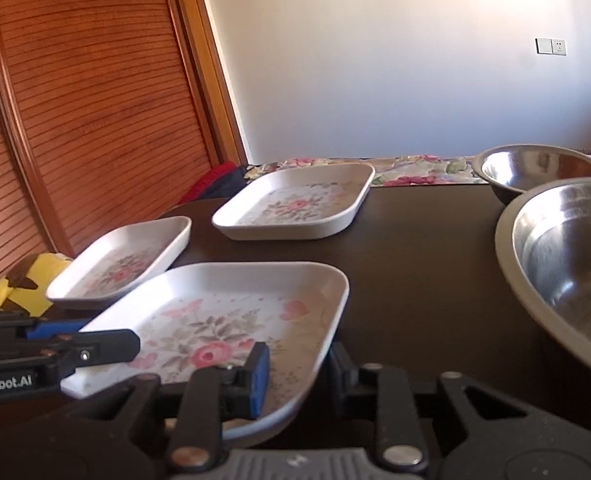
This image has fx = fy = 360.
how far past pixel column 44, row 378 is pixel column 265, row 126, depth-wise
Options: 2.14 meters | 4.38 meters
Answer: 2.14 meters
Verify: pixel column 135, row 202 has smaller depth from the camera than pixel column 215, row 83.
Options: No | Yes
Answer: Yes
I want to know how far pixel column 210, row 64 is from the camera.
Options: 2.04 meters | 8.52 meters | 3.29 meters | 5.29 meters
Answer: 2.04 meters
